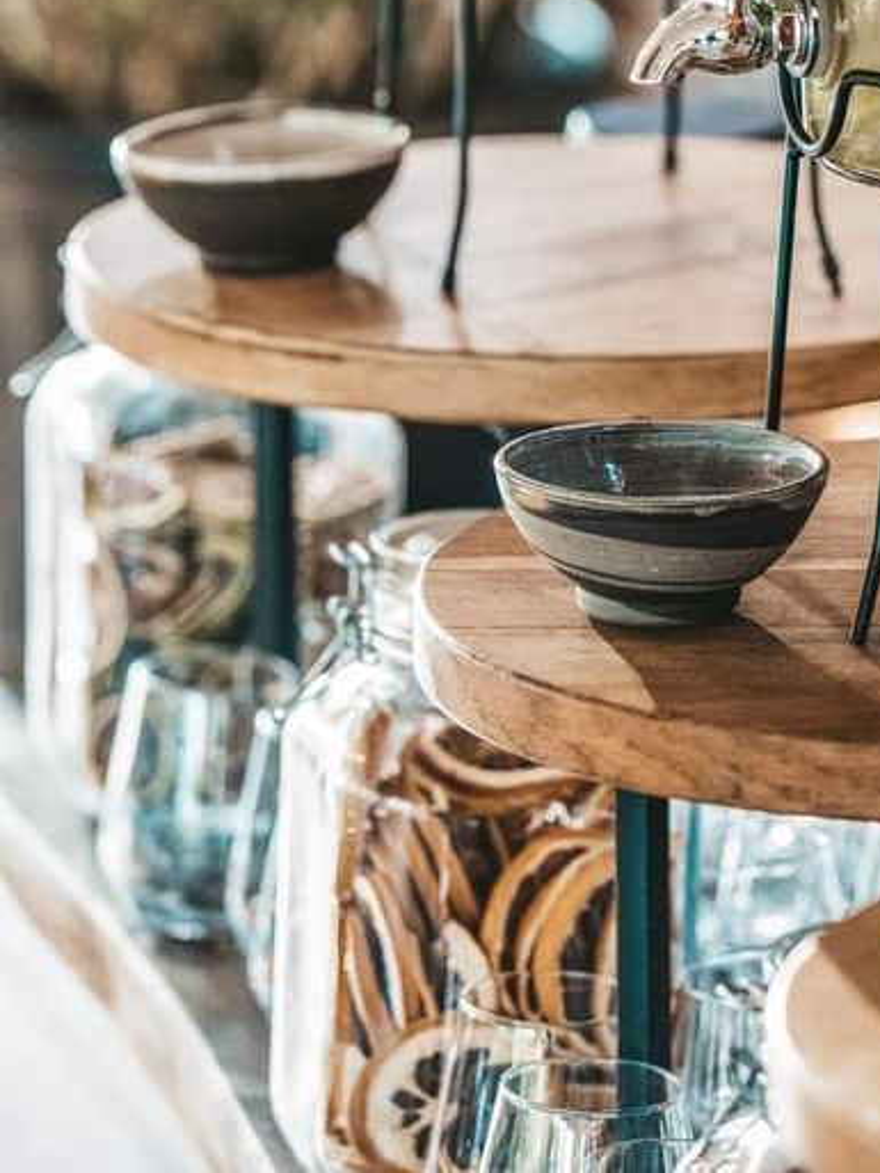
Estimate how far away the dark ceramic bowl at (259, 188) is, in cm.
230.2
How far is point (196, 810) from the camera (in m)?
2.570
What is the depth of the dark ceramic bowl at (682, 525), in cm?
190.6
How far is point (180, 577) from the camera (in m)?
2.728
